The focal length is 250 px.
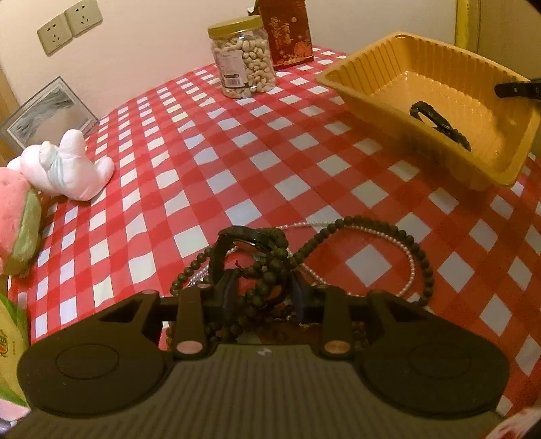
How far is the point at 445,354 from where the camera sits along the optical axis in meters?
0.05

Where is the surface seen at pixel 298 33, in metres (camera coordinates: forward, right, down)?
(0.416, 0.071, -0.371)

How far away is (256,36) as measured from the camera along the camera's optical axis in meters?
0.33

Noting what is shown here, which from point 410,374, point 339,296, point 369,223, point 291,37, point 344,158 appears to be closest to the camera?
point 410,374

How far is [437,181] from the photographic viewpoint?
0.21 m

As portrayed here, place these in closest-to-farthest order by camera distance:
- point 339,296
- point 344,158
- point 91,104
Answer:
point 339,296 < point 344,158 < point 91,104

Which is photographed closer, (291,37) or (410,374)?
(410,374)

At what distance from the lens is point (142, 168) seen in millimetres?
320

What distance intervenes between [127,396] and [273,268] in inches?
4.46

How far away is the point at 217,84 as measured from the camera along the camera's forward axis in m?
0.47

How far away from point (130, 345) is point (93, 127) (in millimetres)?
622

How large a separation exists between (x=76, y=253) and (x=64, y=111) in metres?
0.40

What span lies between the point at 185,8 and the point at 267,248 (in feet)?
2.13

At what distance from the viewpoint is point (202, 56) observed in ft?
1.87

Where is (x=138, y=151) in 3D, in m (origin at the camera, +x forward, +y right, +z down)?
(0.355, -0.198, -0.099)

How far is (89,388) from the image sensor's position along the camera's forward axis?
0.119ft

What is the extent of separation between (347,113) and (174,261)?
0.29 metres

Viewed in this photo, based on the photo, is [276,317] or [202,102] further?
[202,102]

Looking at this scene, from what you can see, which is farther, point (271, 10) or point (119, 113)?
point (119, 113)

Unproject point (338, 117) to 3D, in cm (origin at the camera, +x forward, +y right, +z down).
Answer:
(31.4, 10.0, -13.1)

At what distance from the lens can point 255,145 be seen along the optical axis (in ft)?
0.99

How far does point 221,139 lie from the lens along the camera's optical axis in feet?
1.06

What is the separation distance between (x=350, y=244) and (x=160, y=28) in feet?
2.14
